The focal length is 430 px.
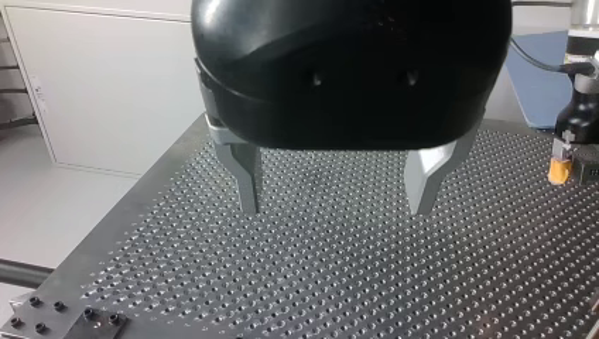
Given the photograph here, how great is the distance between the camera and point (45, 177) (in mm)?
1930

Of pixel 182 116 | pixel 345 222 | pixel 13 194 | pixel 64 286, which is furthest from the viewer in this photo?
pixel 13 194

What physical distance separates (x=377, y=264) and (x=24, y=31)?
169.1cm

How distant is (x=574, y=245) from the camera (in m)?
0.618

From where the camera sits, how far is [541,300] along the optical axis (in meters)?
0.530

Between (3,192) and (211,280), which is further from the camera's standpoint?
(3,192)

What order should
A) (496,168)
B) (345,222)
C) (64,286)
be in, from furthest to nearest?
(496,168) → (345,222) → (64,286)

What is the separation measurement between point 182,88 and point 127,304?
4.132ft

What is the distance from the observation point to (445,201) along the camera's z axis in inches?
27.37

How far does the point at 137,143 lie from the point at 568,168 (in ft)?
5.403

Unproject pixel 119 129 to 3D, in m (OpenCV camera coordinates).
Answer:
(-0.765, -0.222, 1.782)

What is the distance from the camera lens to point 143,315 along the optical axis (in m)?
0.483

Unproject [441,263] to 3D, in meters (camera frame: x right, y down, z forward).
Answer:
(0.183, 0.108, 0.575)

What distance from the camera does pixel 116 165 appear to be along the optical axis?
1896 millimetres

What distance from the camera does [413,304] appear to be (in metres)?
0.515

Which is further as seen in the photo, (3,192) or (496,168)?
(3,192)

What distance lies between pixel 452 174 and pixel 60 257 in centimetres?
141.2

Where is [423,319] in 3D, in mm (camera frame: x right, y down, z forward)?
(137, 159, 498)

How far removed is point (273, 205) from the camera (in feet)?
2.181

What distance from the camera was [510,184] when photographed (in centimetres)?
74.4

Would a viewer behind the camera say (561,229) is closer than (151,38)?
Yes

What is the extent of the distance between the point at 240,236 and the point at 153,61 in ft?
3.969

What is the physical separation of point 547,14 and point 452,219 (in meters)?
0.991
